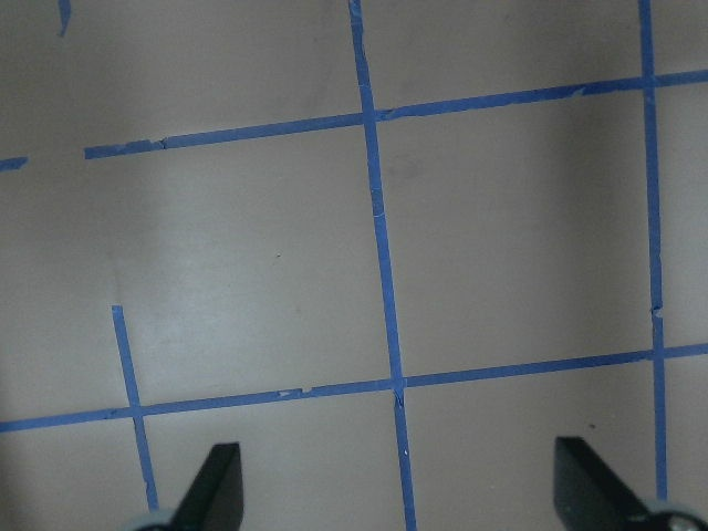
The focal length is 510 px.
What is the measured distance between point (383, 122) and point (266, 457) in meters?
0.329

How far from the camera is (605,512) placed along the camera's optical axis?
0.115 meters

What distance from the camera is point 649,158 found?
0.443 metres

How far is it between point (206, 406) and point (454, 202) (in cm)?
29.5

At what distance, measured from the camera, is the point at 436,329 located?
0.467 meters

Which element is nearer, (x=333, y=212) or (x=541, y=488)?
(x=333, y=212)

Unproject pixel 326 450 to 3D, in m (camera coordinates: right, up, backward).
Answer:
(-0.032, -0.179, -0.485)

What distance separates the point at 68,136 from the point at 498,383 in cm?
44.3

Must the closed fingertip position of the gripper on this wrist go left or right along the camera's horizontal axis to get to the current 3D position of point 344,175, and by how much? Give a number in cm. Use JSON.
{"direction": "left", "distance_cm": 2.5}

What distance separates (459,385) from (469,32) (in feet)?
1.020

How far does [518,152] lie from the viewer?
0.443 m

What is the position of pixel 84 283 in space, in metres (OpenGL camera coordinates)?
(-0.250, -0.020, -0.463)

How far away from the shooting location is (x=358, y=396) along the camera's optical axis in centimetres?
47.7

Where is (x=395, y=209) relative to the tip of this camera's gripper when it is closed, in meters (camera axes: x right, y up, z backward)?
(0.020, 0.106, -0.292)

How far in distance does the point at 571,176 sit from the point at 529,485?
29.2 cm

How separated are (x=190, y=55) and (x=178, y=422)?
331 mm

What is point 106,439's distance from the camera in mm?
485

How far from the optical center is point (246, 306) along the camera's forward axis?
1.527 ft

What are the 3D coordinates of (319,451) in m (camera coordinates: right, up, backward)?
(-0.039, -0.180, -0.485)

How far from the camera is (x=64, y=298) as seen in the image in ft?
1.525

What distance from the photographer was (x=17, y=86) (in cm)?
43.9

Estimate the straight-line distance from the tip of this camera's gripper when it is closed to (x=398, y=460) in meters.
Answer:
0.352

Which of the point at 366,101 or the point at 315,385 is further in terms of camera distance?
the point at 315,385

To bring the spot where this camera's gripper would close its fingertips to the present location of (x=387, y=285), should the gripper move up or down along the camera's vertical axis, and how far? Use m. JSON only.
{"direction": "up", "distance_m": 0.039}

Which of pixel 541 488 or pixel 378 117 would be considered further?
pixel 541 488
